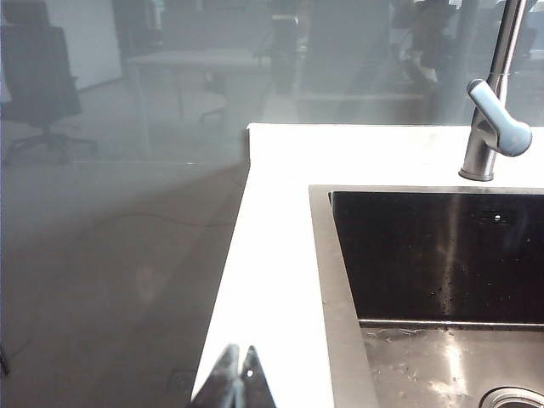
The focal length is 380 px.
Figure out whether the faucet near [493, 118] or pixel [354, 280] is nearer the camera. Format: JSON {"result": "faucet near [493, 118]"}
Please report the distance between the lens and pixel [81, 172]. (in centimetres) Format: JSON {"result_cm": 66}
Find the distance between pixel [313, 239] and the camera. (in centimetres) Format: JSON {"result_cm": 39}
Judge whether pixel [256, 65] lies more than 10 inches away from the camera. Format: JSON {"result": true}
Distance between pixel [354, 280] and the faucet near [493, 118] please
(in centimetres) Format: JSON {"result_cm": 27}
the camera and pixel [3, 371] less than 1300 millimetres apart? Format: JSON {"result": true}
